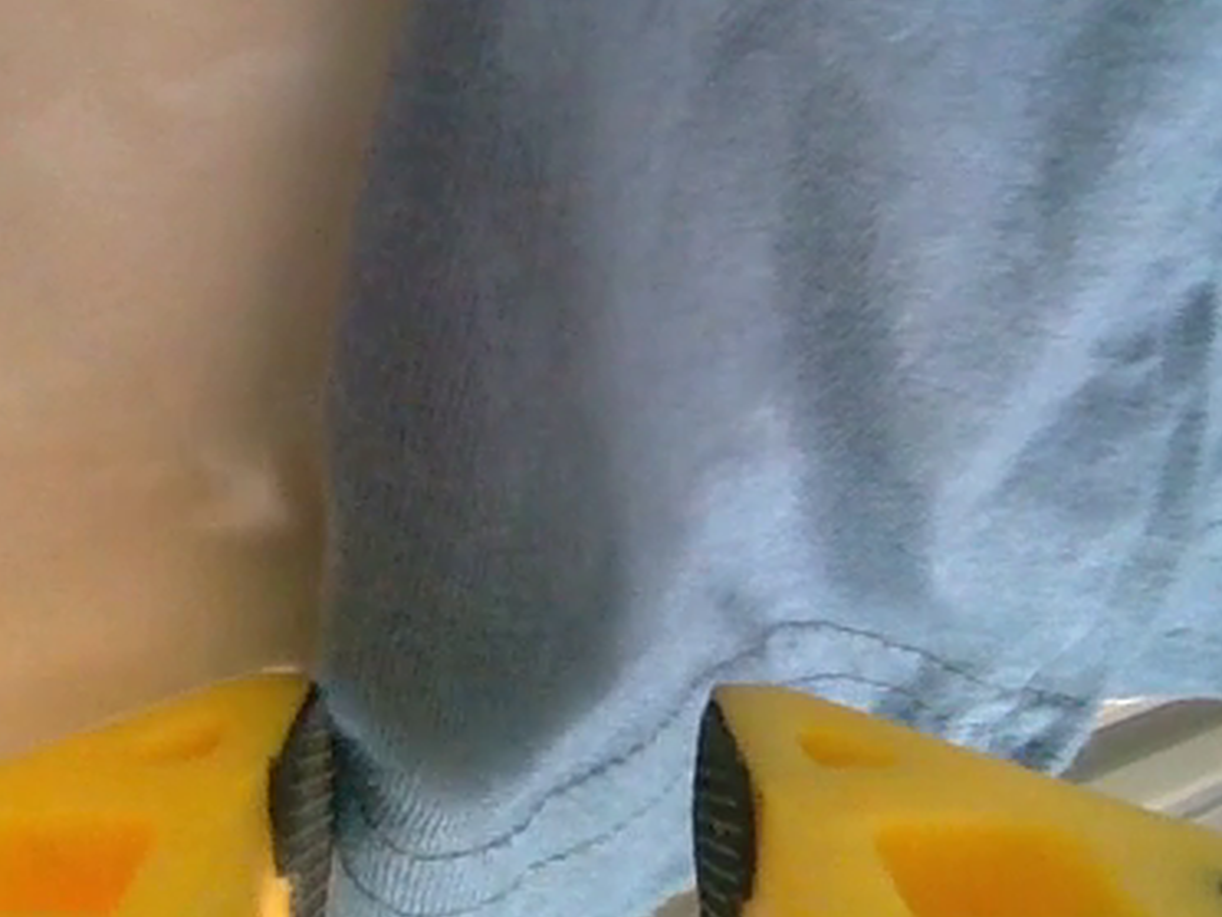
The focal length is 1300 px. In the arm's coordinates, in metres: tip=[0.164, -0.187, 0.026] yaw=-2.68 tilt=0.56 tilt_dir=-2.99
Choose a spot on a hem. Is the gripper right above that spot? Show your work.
Hem: at (520, 856)
Where the gripper would land: (496, 715)
Error right in the picture ~ 0.003 m
Error up in the picture ~ -0.023 m
Picture right, in the arm's axes = (cos(yaw), sin(yaw)) = (cos(-2.68), sin(-2.68)) = (-0.895, -0.445)
Picture up, in the arm's axes = (-sin(yaw), cos(yaw)) = (0.445, -0.895)
Move = error right * picture right + error up * picture up = 0.003 * (-0.895, -0.445) + (-0.023) * (0.445, -0.895) = (-0.013, 0.019) m
Goal = tip + move = (0.164, -0.187) + (-0.013, 0.019) = (0.151, -0.168) m
Distance to move = sqrt((-0.013)**2 + 0.019**2) = 0.023 m
Lined up (within 0.02 m)? 0.023 >= 0.02, so no
